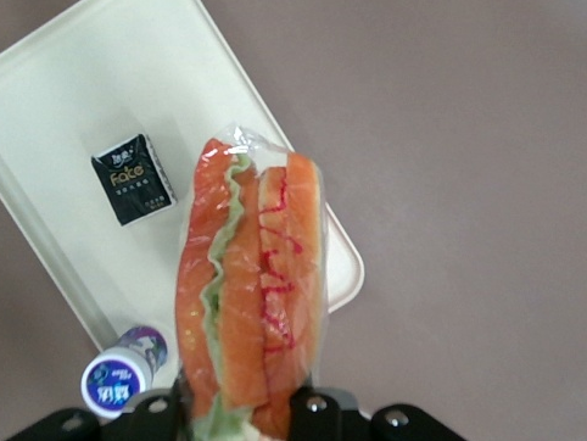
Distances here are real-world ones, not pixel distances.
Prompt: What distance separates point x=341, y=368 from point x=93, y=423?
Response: 39.8 centimetres.

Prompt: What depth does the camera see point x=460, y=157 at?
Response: 46.2 centimetres.

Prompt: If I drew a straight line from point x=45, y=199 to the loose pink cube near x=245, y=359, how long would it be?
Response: Not visible.

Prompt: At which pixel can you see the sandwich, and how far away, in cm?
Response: x=249, y=300, 14.8 centimetres

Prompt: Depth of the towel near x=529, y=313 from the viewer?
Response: Can't see any towel.

